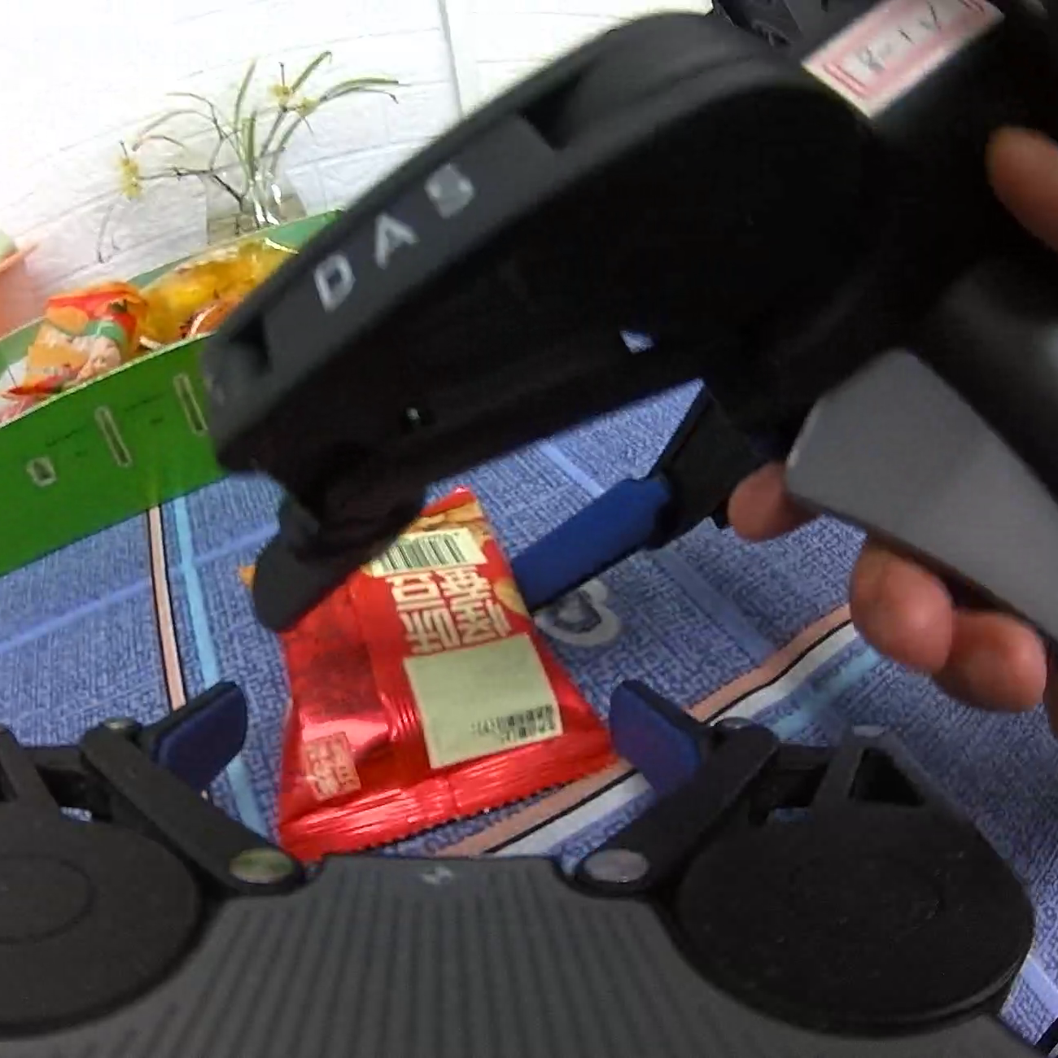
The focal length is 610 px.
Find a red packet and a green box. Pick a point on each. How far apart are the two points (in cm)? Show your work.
Red packet: pixel (430, 710), depth ~ 14.0 cm
Green box: pixel (123, 442), depth ~ 22.9 cm
Offset across the image ~ 15.6 cm
Depth offset = 22.9 - 14.0 = 8.9 cm
Distance = sqrt(offset across the image**2 + depth offset**2) = sqrt(15.6**2 + 8.9**2) = 18.0 cm
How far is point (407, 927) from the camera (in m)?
0.051
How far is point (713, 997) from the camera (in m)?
0.038
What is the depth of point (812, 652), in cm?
15.3
